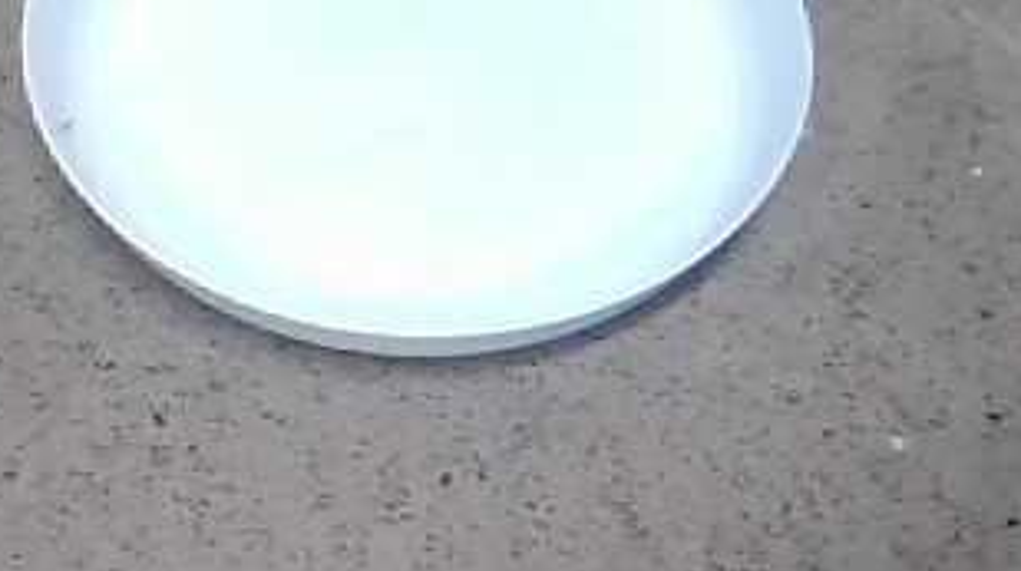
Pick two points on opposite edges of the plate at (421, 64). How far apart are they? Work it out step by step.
True span: about 18.1 cm
Edge pixels: (24, 66), (811, 66)
Span in the image = 811 - 24 = 787 px
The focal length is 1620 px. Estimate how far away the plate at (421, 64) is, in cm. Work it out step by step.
Distance = focal length * true span / span in the image = 1620 * 18.1 / 787 = 37.3 cm
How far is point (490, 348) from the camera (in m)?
0.34
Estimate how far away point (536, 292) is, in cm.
35.6
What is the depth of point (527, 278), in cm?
35.9
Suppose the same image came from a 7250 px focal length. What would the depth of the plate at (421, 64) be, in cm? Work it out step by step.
Distance = focal length * true span / span in the image = 7250 * 18.1 / 787 = 166.7 cm
